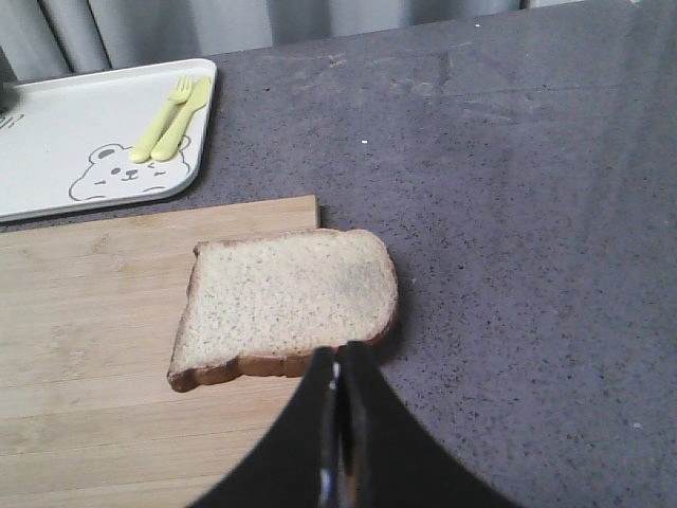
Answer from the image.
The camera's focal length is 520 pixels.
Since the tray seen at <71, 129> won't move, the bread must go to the left in the image to meet it.
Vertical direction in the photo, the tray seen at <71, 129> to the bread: down.
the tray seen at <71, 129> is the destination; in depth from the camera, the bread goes farther
